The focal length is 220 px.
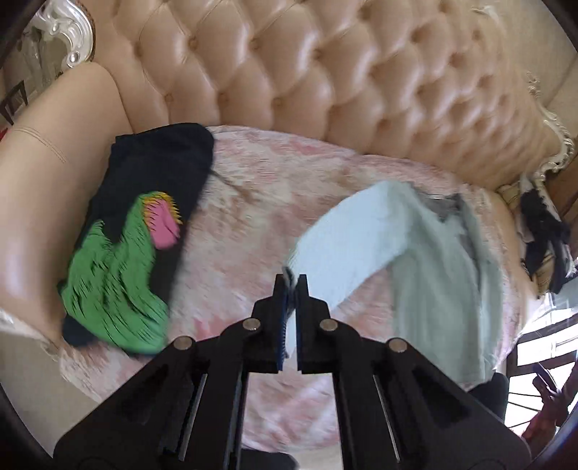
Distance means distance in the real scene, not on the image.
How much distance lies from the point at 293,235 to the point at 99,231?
294 millimetres

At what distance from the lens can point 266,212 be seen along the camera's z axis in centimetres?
35.1

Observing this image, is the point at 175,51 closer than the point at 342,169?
Yes

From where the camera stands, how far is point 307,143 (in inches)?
19.51

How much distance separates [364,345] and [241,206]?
1.000 feet

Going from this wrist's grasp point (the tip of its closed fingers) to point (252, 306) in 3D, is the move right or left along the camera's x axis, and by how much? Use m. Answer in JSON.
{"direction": "left", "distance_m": 0.046}

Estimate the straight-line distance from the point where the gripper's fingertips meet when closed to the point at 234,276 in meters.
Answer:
0.170

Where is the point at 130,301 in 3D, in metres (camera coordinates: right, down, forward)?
(-0.177, 0.082, 0.194)

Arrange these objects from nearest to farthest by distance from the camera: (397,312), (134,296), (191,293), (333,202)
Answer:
(134,296) < (191,293) < (397,312) < (333,202)

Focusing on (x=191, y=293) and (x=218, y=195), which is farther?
(x=218, y=195)

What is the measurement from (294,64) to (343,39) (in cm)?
10.9

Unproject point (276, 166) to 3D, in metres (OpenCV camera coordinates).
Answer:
(-0.025, -0.117, 0.422)

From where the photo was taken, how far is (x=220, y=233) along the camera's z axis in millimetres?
314

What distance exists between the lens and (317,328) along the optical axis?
0.260 feet

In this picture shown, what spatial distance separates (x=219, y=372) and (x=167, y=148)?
1.191 ft

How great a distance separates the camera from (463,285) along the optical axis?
339mm

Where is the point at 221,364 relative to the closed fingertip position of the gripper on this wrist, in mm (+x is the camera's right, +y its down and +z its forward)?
(-21, 7, -73)

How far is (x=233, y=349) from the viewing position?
6.6 centimetres

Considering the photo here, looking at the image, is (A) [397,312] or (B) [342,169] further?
(B) [342,169]

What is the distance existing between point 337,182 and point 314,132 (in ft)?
0.435

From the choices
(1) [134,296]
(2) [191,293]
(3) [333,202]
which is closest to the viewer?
(1) [134,296]

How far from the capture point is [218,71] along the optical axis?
33.9 centimetres

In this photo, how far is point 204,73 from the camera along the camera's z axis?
33.9 cm

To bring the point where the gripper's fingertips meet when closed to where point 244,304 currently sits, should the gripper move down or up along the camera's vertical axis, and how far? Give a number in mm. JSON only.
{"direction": "down", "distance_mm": 60}

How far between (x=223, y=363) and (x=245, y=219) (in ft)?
0.935

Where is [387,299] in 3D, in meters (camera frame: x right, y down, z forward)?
(0.159, 0.118, 0.329)

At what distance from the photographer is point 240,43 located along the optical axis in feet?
0.982
